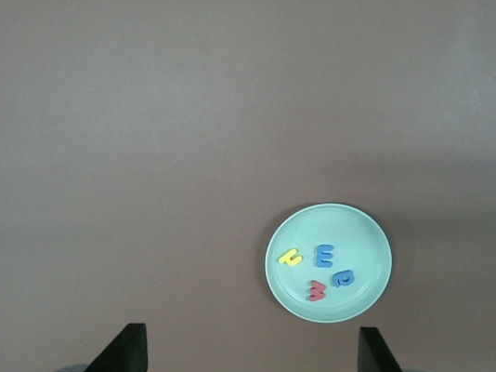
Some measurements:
1. What's the forward offset of the green plate near (327,281) from the fingertips along the tool axis? (in centimetres)
Still 42.5cm.
2. what sideways move puts the gripper in line with the green plate near (327,281)? (in centimetres)
Approximately 9.5cm right.
